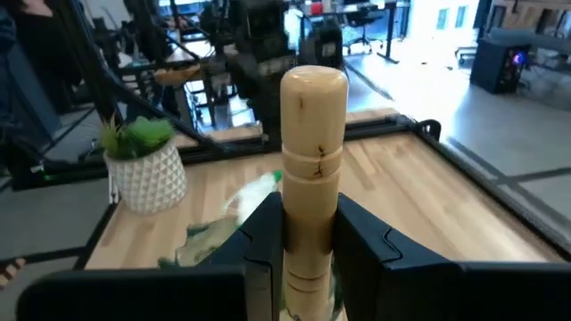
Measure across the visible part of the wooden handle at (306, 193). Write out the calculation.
Real size ~ 1.6 cm
Edges: (283, 193), (337, 193)
Size in pixels = 337 - 283 = 54 px
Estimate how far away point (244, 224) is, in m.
0.08
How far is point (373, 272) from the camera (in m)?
0.06
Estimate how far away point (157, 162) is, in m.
0.53
